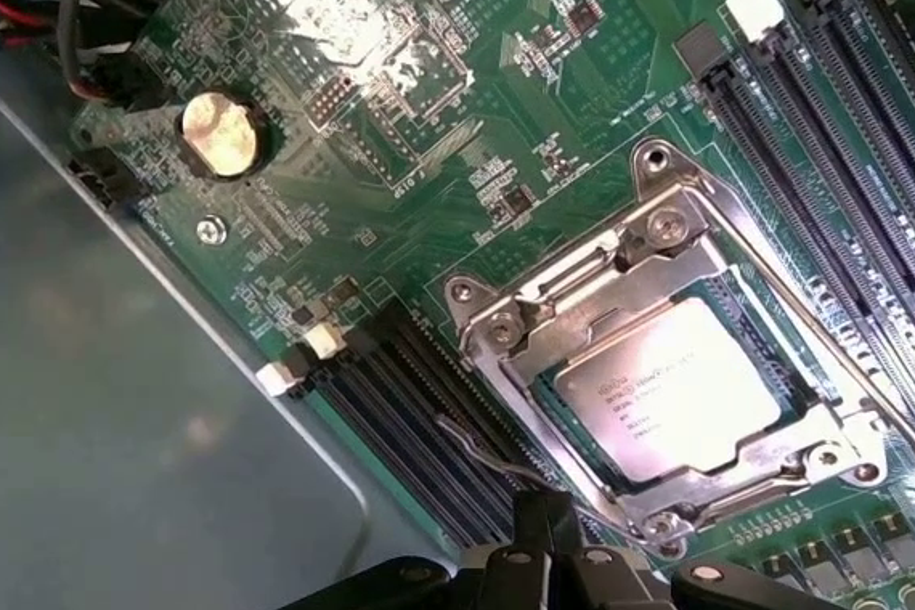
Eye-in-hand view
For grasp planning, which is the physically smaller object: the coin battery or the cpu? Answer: coin battery
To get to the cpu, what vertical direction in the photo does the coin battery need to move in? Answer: down
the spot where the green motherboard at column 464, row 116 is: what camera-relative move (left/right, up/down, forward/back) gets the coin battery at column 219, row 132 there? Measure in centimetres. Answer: right by 6.0, up by 0.1, back by 0.9
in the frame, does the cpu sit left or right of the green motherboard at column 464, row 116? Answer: right
